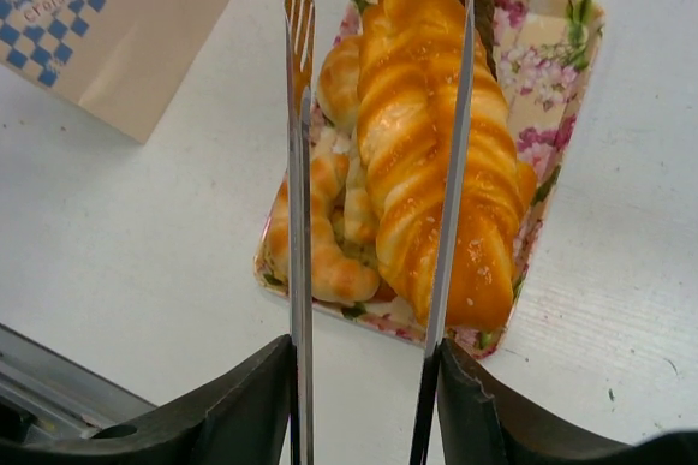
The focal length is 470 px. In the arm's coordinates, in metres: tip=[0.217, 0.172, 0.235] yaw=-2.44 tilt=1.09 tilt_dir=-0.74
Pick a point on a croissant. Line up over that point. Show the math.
Croissant: at (410, 39)
Going straight down, the gripper lands at: (448, 370)
Error right in the image: about -0.006 m
Error up in the image: about 0.202 m
Image right, in the arm's axes = (cos(yaw), sin(yaw)) = (cos(-2.44), sin(-2.44)) = (-0.764, -0.645)
Image up, in the arm's axes = (-sin(yaw), cos(yaw)) = (0.645, -0.764)
Move = error right * image right + error up * image up = -0.006 * (-0.764, -0.645) + 0.202 * (0.645, -0.764) = (0.135, -0.150) m
Goal = tip + move = (0.217, 0.172) + (0.135, -0.150) = (0.352, 0.022) m
Distance to move = sqrt(0.135^2 + (-0.150)^2) = 0.202 m
Lined up before the move (within 0.02 m)? 0.202 >= 0.02, so no
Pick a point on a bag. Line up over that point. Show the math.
Bag: at (115, 57)
Going straight down, the gripper lands at: (448, 370)
Error right in the image: about -0.265 m
Error up in the image: about 0.258 m
Image right, in the arm's axes = (cos(yaw), sin(yaw)) = (cos(-2.44), sin(-2.44)) = (-0.764, -0.645)
Image up, in the arm's axes = (-sin(yaw), cos(yaw)) = (0.645, -0.764)
Move = error right * image right + error up * image up = -0.265 * (-0.764, -0.645) + 0.258 * (0.645, -0.764) = (0.369, -0.026) m
Goal = tip + move = (0.217, 0.172) + (0.369, -0.026) = (0.586, 0.146) m
Distance to move = sqrt(0.369^2 + (-0.026)^2) = 0.370 m
Lined up before the move (within 0.02 m)? 0.370 >= 0.02, so no
